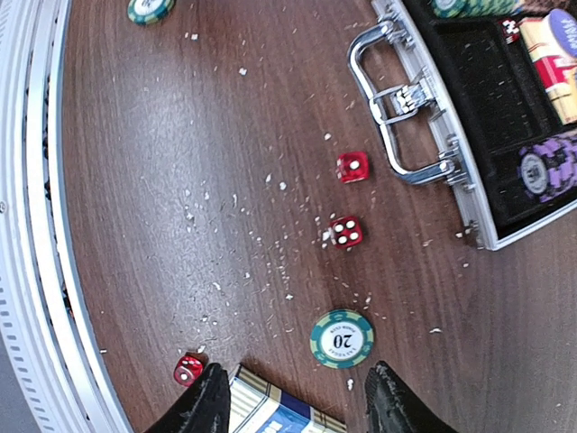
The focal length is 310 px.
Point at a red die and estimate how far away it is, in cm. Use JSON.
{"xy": [353, 162], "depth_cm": 17.1}
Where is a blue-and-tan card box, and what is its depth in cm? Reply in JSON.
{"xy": [261, 408], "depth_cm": 16.4}
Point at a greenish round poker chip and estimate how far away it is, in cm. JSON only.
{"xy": [341, 336], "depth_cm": 17.8}
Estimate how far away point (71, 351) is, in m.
0.188
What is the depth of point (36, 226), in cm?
19.0
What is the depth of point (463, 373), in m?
0.182
